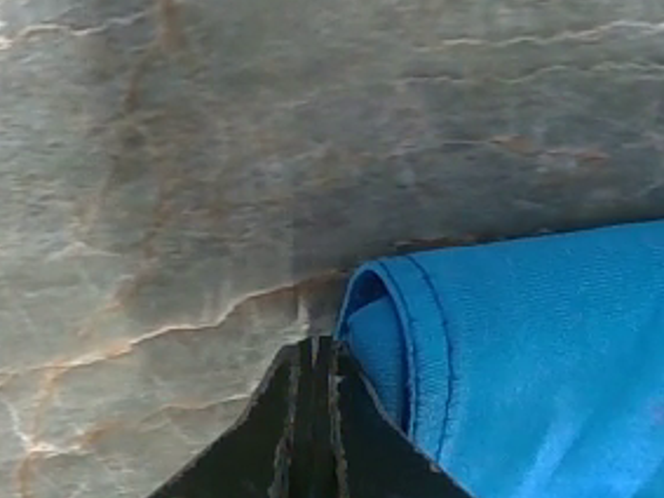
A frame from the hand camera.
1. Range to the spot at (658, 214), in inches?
5.9 inches
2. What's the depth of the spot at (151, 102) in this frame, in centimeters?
12.2 centimeters
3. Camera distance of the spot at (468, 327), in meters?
0.140 meters
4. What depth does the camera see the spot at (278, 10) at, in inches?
4.6 inches
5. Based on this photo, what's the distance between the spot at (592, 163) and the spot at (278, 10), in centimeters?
5.5 centimeters
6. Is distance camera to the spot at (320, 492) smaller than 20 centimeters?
yes
